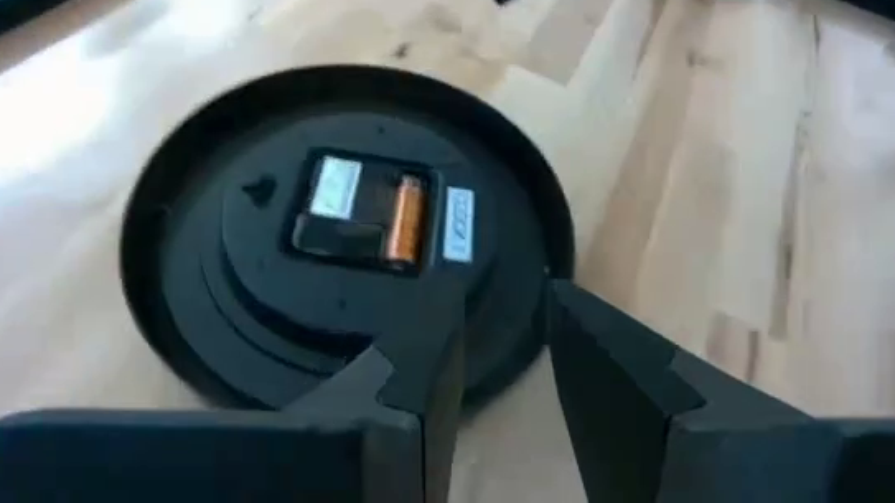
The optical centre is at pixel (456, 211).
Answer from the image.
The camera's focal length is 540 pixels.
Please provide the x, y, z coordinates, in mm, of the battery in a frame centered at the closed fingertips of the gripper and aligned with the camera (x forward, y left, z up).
(140, 35, 15)
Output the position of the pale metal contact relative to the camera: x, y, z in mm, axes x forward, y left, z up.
(256, 60, 12)
